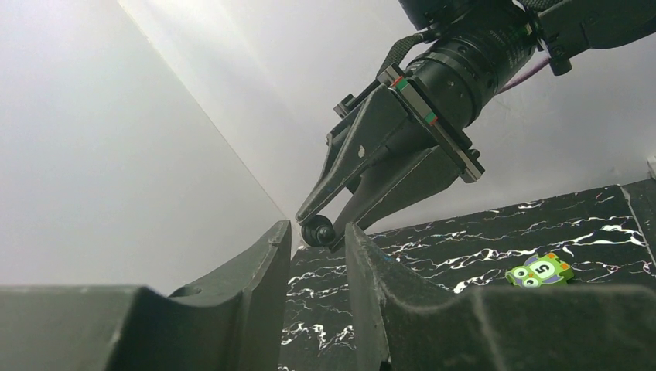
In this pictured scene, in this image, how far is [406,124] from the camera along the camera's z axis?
0.185 m

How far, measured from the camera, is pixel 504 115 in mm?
545

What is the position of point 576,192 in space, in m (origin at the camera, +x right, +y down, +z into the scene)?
(0.419, 0.006, 0.545)

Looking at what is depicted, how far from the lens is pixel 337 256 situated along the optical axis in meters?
0.792

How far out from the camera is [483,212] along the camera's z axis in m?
0.631

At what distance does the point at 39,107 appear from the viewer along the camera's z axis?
1.803ft

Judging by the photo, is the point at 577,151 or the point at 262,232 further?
the point at 262,232

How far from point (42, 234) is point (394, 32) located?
640 mm

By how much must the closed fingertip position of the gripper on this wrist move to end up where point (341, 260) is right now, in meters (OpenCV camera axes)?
(0.048, 0.146, 0.626)

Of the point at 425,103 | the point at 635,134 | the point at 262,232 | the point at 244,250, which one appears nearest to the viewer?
the point at 244,250

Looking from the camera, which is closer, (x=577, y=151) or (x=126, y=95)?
(x=577, y=151)

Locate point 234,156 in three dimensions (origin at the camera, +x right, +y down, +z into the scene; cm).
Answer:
(-21.8, -8.2, 84.3)

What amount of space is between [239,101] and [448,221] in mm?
510

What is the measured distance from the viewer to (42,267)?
51.0 centimetres

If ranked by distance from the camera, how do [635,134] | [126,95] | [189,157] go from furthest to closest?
[189,157]
[126,95]
[635,134]

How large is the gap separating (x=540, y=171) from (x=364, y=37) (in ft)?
1.248

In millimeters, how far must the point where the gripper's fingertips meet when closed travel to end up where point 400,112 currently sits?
77

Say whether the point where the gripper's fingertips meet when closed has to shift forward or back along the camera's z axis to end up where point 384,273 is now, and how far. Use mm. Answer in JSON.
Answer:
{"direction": "back", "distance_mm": 60}

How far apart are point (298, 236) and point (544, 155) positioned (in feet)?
2.045

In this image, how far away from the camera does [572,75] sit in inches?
18.85

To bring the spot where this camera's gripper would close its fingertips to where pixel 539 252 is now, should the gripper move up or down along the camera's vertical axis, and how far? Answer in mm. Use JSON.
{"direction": "down", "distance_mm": 77}

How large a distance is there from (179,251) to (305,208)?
602 mm

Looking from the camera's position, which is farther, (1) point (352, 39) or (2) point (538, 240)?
(1) point (352, 39)

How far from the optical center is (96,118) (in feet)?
2.016

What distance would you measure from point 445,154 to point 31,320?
0.576 ft

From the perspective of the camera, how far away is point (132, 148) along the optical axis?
65.4 centimetres

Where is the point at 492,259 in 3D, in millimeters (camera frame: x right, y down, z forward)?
(274, 113, 536)
